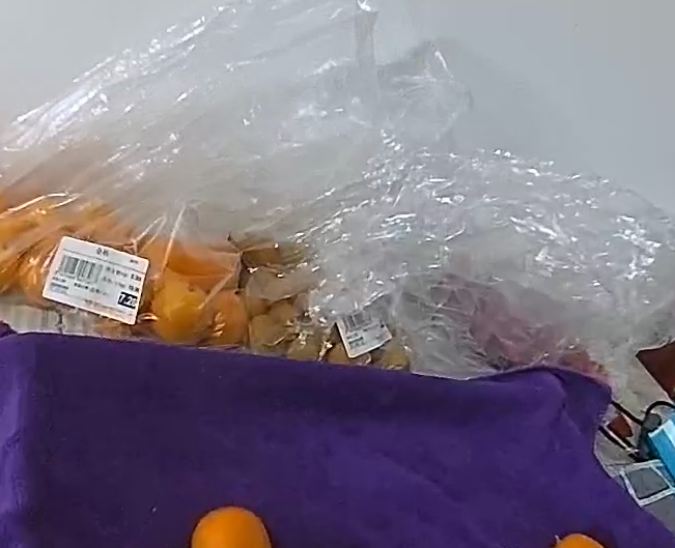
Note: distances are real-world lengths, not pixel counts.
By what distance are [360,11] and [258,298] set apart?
0.577ft

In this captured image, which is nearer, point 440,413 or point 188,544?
point 188,544

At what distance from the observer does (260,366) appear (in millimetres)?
310

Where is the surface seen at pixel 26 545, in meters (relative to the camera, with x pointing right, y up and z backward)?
(-0.100, -0.084, -0.174)

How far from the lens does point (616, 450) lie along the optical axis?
44.9 cm

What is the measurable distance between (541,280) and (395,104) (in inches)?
5.82

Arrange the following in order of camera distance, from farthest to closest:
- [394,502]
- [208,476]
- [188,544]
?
[394,502] > [208,476] > [188,544]

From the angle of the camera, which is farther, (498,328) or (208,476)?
(498,328)

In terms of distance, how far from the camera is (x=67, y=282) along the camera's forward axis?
32.5 cm

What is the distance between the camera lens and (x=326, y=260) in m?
0.378

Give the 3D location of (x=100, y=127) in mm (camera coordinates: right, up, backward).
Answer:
(-126, 84, -327)

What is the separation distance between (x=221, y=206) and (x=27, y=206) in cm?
11.1

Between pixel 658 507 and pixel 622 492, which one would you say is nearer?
pixel 622 492

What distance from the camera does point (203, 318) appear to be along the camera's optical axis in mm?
344

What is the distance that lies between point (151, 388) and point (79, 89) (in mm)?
173

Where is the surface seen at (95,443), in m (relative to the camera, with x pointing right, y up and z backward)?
(-0.101, -0.069, -0.246)

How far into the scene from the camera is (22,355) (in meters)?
0.246

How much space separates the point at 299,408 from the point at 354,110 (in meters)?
0.189

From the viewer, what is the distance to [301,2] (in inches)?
12.14

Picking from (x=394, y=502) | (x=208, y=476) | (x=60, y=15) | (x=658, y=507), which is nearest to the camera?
(x=208, y=476)

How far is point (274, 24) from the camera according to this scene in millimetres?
317

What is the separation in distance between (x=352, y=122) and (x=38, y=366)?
0.788 ft

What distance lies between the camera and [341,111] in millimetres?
388
